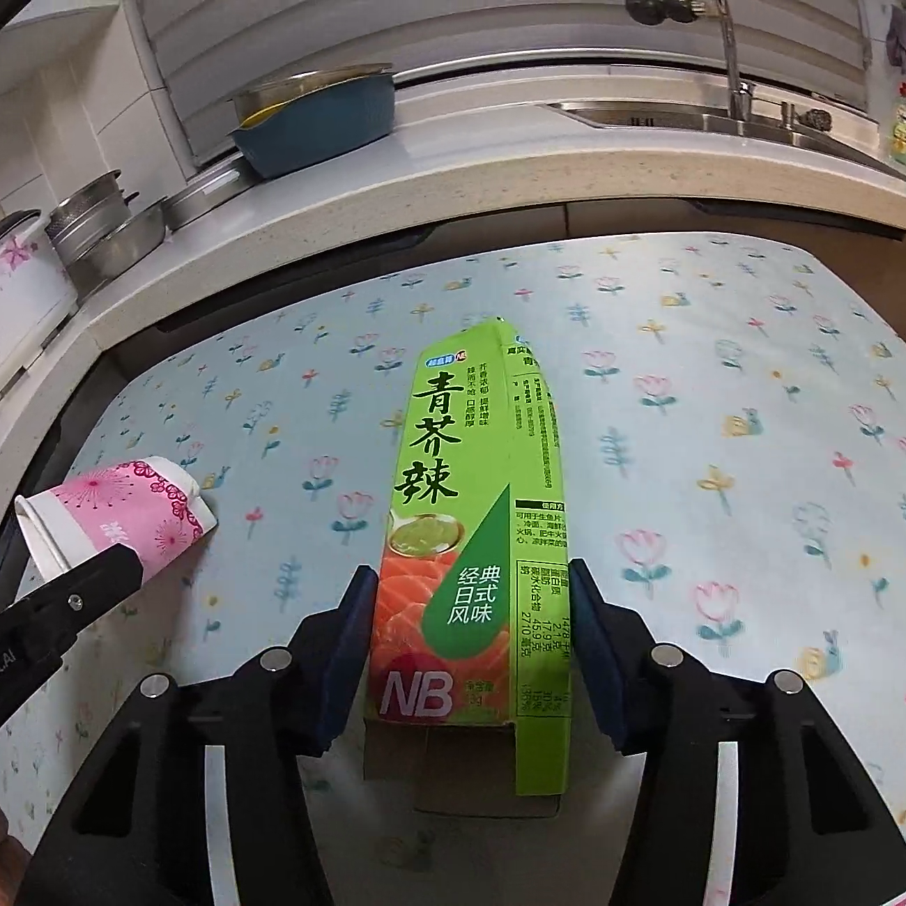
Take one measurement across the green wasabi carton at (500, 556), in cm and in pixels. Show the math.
Physical span ≈ 5.1 cm
Opposite edges: (384, 551), (566, 559)
Span in the image = √((566 - 384)² + (559 - 551)²) = 182 px
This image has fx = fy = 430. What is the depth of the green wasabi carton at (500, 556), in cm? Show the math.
Depth = focal length × physical span / span in the image = 430 × 5.1 / 182 = 12.0 cm
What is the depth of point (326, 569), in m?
0.153
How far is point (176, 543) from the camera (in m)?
0.150
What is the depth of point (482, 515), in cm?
12.2
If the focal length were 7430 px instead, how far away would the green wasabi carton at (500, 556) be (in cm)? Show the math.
Depth = focal length × physical span / span in the image = 7430 × 5.1 / 182 = 208.2 cm
